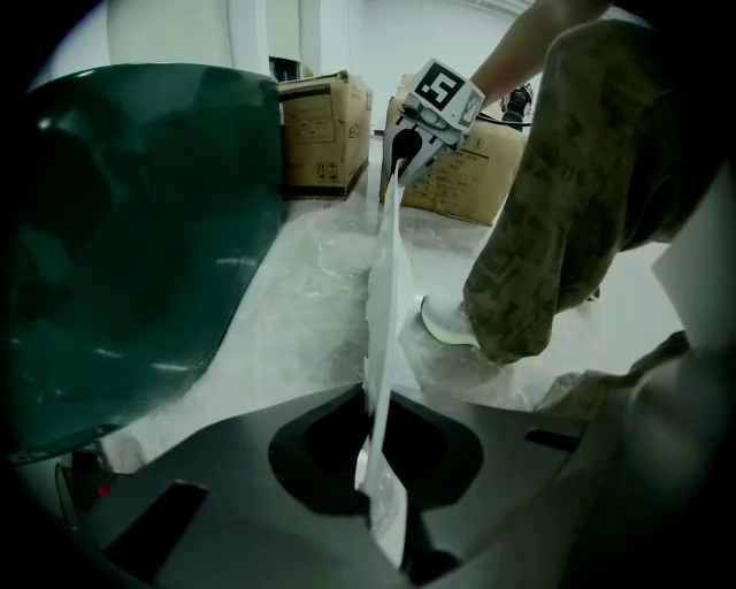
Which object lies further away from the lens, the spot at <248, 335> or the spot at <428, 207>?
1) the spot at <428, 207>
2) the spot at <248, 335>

1

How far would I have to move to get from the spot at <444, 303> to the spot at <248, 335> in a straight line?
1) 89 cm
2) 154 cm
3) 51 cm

3

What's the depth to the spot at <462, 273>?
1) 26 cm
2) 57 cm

2

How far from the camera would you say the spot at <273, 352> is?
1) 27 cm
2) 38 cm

2

